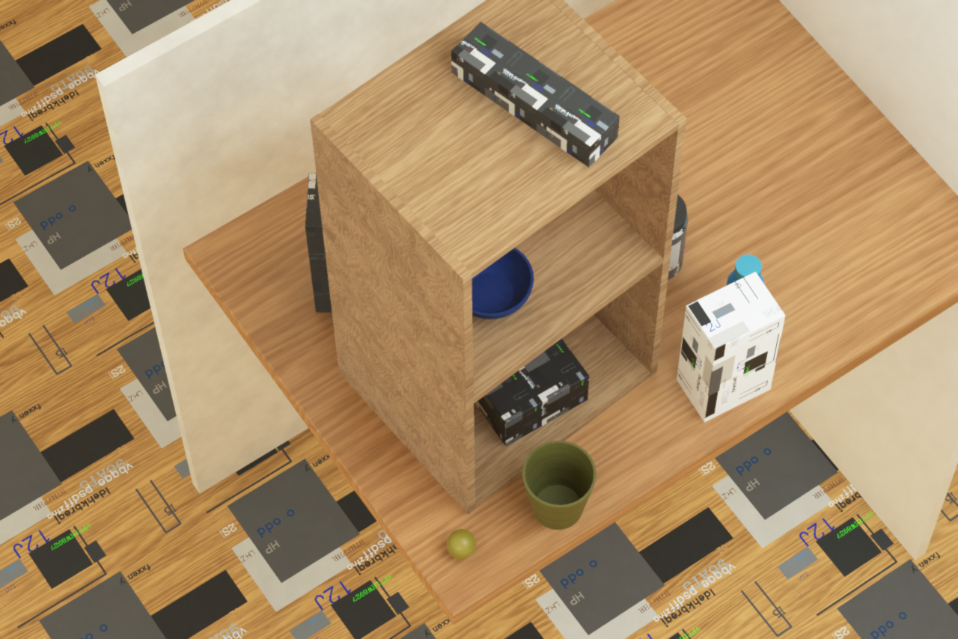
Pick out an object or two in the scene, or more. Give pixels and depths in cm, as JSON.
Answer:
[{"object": "cup", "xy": [558, 482], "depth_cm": 297.7}, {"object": "box", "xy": [730, 346], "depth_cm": 287.9}]

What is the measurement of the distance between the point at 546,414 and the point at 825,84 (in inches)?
23.46

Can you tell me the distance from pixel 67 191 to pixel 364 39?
111.3 centimetres

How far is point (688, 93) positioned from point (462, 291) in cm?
82.1

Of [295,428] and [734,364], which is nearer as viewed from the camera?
[734,364]

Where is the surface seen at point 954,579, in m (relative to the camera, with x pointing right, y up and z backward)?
(0.711, -0.389, -3.886)

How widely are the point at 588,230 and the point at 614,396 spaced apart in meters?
0.276

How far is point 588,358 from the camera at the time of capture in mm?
3052

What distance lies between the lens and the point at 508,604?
12.701 ft

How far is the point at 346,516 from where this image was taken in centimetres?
394.2

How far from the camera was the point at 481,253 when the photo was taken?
250.8 centimetres

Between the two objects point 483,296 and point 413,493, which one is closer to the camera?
point 483,296

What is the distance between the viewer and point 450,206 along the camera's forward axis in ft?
8.312

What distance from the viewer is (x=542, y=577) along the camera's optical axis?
12.769ft

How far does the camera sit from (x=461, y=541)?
291.5 cm

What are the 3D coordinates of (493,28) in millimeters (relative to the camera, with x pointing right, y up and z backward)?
(15, 295, -2635)

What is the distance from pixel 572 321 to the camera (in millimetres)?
2774

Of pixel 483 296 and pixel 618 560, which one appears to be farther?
pixel 618 560
